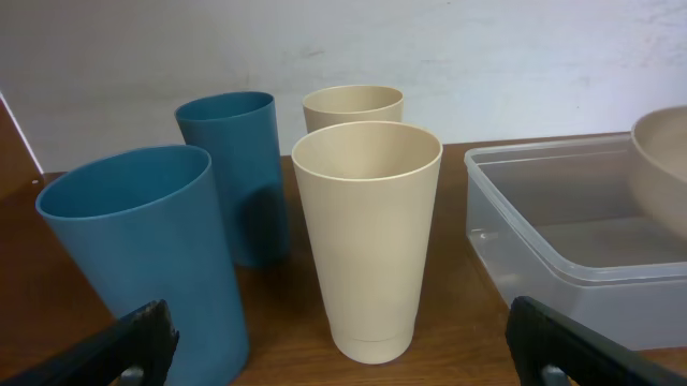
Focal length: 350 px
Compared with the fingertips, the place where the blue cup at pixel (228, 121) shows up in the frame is higher.
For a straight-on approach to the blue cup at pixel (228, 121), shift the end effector 9.4 centimeters to the left and 0.1 centimeters up.
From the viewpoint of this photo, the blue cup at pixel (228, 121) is 28.2 centimeters away.
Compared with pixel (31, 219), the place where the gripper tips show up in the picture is lower.
